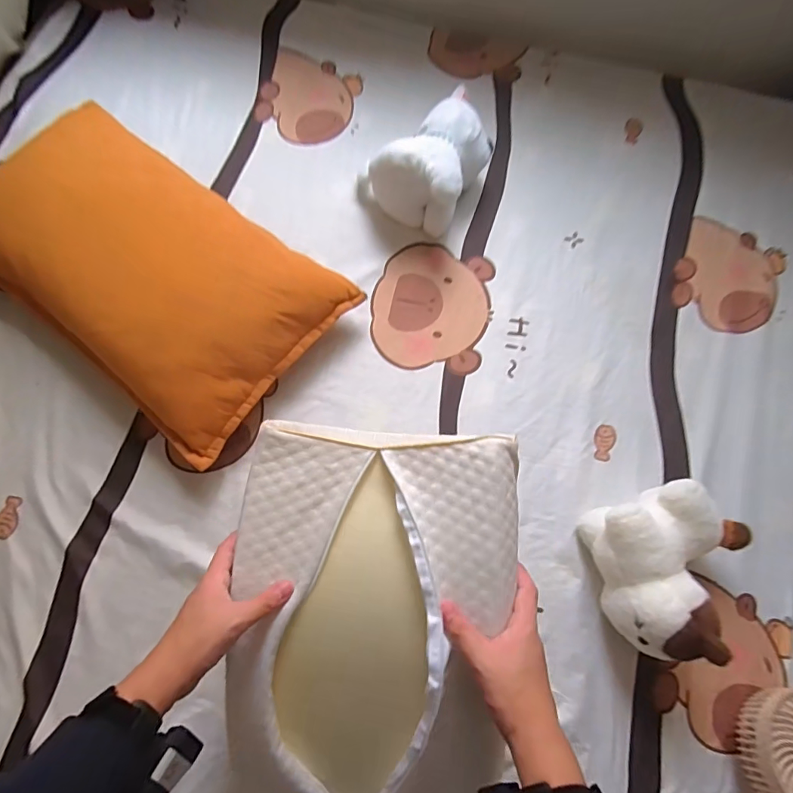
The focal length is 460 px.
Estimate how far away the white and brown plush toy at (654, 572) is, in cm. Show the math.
Endpoints: (672, 481), (670, 661)
Real size: about 23.5 cm
Size in pixels = sqrt((672 - 670)^2 + (661 - 481)^2) = 180 px
Depth = focal length * real size / size in pixels = 460 * 23.5 / 180 = 60.1 cm
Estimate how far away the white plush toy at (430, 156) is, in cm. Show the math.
Endpoints: (479, 115), (383, 212)
Real size: about 22.4 cm
Size in pixels = sqrt((479 - 383)^2 + (212 - 115)^2) = 136 px
Depth = focal length * real size / size in pixels = 460 * 22.4 / 136 = 75.8 cm
